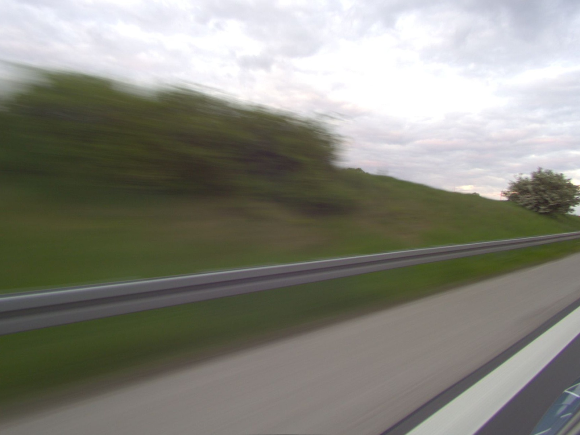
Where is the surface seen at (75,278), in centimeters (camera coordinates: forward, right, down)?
(554, -331, 91)

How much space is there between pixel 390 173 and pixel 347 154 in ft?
31.1

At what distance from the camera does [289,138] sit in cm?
1341

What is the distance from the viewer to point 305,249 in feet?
32.5

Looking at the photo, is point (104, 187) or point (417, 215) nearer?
point (104, 187)

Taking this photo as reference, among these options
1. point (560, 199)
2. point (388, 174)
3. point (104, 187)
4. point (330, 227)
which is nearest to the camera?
point (104, 187)

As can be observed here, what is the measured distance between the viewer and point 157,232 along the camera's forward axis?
26.8ft

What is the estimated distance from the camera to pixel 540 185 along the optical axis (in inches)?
1331

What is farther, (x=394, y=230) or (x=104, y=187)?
(x=394, y=230)

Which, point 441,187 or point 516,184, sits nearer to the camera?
point 441,187

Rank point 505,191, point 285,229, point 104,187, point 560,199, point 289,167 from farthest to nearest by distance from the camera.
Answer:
point 505,191
point 560,199
point 289,167
point 285,229
point 104,187

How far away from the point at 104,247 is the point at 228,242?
9.59 ft

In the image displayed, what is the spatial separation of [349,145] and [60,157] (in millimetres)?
12704

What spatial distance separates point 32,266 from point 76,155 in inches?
171

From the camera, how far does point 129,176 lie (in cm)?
898

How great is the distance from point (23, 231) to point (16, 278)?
1750mm

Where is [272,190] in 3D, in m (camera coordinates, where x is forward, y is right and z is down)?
(12.85, -0.65, -0.92)

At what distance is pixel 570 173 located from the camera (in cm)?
3424

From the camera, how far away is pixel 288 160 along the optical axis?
1369 cm

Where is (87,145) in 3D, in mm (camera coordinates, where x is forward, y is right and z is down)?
(8883, -5033, -1724)

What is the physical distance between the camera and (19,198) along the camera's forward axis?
7.54m

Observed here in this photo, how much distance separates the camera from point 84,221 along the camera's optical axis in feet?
25.1

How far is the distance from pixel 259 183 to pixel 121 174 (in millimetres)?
4464
